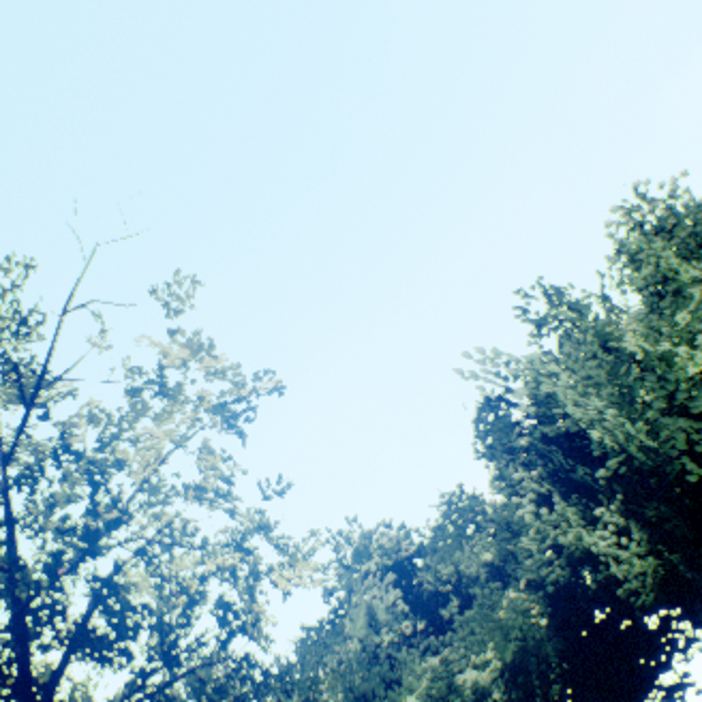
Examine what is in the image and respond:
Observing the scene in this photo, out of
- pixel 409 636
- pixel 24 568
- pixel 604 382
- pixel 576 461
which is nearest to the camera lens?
pixel 24 568

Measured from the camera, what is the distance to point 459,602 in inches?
1790

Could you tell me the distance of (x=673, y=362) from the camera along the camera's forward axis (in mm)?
22840

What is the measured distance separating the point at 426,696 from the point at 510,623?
5.74 meters

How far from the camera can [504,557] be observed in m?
46.1

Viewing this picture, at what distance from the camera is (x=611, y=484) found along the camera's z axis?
90.6 feet

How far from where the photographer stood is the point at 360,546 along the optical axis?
51468 mm

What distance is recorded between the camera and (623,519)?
27.2 metres

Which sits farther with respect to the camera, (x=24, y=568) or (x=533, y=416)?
(x=533, y=416)

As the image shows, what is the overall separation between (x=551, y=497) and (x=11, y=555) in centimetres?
2298

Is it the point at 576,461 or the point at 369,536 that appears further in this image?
the point at 369,536

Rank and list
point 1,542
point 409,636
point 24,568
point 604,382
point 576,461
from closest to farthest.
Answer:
point 24,568 → point 1,542 → point 604,382 → point 576,461 → point 409,636

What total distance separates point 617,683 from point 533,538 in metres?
19.0

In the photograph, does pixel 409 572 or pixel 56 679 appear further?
pixel 409 572

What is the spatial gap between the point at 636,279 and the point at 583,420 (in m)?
16.6

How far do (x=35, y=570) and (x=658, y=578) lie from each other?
21389 millimetres

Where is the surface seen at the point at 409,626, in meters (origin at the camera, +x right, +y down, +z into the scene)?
(3.84, 18.34, 43.96)

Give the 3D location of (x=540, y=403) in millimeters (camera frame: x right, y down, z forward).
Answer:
(8404, 2552, 31074)

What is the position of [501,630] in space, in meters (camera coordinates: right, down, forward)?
(7.94, 14.96, 35.56)

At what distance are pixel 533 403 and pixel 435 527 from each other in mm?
22133

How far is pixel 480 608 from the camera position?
118ft

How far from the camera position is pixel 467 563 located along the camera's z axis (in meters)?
45.3

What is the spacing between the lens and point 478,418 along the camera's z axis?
118ft
